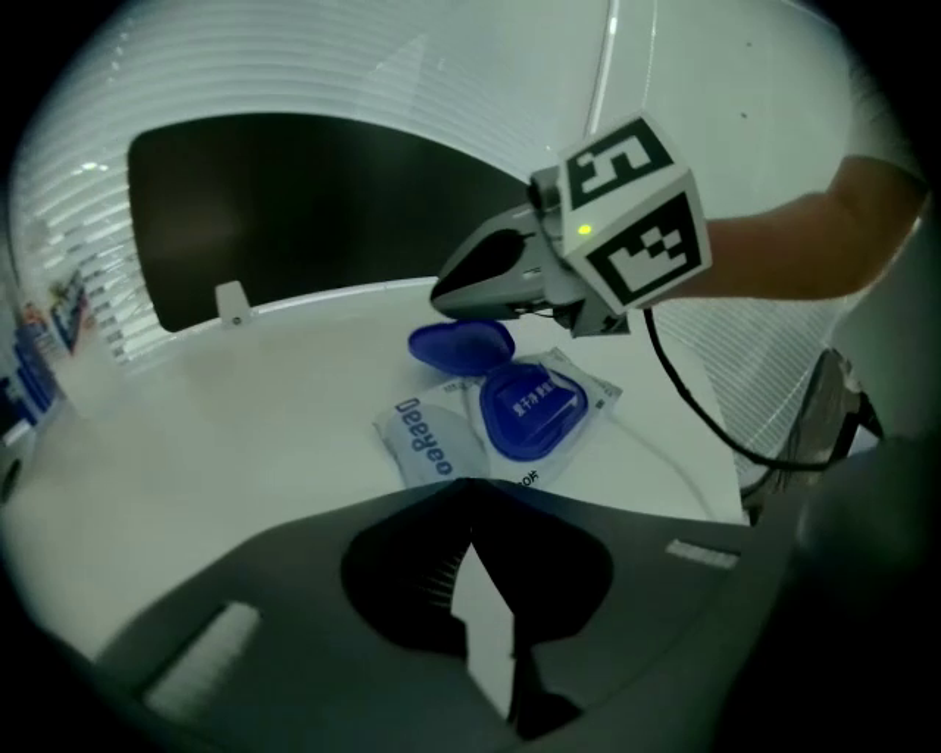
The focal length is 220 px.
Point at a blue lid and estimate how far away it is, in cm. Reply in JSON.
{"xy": [462, 349], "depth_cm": 18.6}
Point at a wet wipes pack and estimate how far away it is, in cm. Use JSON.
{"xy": [507, 419], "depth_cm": 15.3}
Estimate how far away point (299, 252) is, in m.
0.223
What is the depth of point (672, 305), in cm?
54.5
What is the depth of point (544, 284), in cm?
12.9
